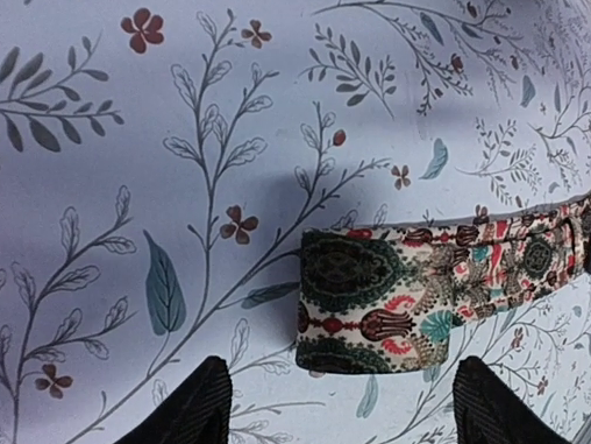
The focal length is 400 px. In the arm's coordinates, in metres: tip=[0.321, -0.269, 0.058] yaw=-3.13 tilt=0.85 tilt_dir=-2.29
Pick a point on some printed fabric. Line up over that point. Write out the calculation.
Printed fabric: pixel (387, 291)
Going straight down, the gripper lands at: (254, 333)
Offset right in the image ≈ 0.030 m
Offset up in the image ≈ 0.019 m
Image right, in the arm's axes = (cos(yaw), sin(yaw)) = (cos(-3.13), sin(-3.13)) = (-1.000, -0.012)
Image up, in the arm's axes = (-sin(yaw), cos(yaw)) = (0.012, -1.000)
Move = offset right · image right + offset up · image up = 0.030 · (-1.000, -0.012) + 0.019 · (0.012, -1.000) = (-0.030, -0.019) m
New position = tip + move = (0.321, -0.269) + (-0.030, -0.019) = (0.291, -0.288) m
Length of the move = √((-0.030)² + (-0.019)²) = 0.036 m
Lined up already (within 0.02 m)? 0.036 ≥ 0.02, so no
